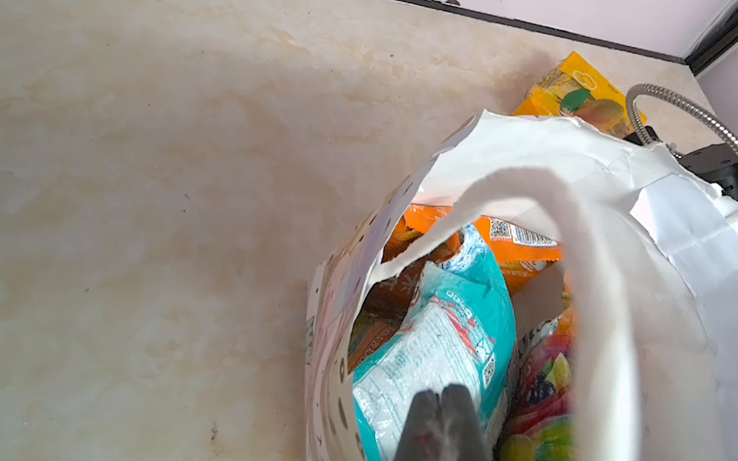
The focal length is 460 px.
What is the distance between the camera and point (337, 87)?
0.493m

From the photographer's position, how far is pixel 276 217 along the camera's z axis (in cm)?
41.8

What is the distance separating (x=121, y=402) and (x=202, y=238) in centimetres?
11.4

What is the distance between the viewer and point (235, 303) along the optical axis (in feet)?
1.257

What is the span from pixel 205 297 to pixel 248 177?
0.103 metres

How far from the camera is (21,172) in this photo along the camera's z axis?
0.375 metres

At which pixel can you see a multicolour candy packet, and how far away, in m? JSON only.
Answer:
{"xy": [539, 440], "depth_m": 0.253}

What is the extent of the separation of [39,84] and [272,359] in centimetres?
28.4

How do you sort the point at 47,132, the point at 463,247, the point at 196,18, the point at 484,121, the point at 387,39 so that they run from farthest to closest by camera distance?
the point at 387,39
the point at 196,18
the point at 47,132
the point at 463,247
the point at 484,121

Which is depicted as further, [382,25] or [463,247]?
[382,25]

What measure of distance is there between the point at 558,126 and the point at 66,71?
413 millimetres

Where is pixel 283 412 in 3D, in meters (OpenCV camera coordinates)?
(-0.058, 0.119, 0.364)

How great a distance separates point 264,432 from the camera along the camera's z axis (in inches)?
14.08

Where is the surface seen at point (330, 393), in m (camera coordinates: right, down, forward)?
(-0.012, 0.052, 0.175)

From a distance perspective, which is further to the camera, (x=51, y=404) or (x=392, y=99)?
(x=392, y=99)

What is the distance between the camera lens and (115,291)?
364mm

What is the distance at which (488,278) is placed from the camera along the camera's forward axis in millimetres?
238

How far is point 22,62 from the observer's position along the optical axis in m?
0.406
